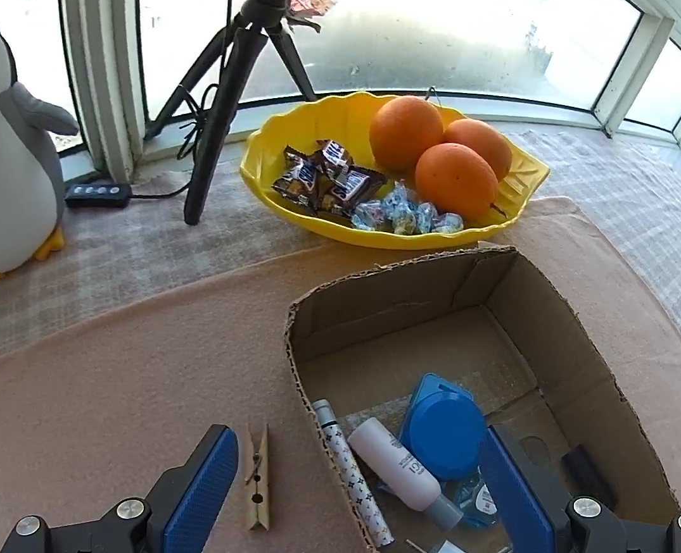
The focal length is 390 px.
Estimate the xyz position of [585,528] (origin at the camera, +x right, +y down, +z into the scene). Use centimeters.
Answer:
(5.0, 5.0, 5.5)

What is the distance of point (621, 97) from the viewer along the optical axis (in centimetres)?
60.7

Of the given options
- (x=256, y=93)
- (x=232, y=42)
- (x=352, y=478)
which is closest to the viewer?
(x=352, y=478)

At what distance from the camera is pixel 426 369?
0.775 feet

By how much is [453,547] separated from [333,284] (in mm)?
146

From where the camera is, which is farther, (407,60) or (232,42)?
(407,60)

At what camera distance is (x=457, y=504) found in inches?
6.86

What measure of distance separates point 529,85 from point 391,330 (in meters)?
0.560

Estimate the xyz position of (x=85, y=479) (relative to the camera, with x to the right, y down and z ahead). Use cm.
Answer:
(-14.9, 10.9, 16.5)

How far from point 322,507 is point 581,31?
0.773 metres

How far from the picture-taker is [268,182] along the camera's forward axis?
11.85 inches

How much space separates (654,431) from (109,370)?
0.421 m

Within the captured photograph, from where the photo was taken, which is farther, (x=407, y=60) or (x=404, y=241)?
(x=407, y=60)

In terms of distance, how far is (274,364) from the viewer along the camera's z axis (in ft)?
0.761

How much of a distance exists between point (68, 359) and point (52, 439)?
56mm

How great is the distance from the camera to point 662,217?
492 mm

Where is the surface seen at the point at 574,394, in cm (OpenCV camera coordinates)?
(15.2, 7.3, 21.1)

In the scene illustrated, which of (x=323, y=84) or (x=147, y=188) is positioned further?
(x=323, y=84)

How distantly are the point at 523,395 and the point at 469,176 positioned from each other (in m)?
0.175

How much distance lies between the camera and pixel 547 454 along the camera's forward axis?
0.651 feet

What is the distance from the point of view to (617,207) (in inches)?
18.06

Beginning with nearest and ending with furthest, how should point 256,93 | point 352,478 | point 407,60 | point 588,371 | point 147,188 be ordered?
point 352,478 < point 588,371 < point 147,188 < point 256,93 < point 407,60

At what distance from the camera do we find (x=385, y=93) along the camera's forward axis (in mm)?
457
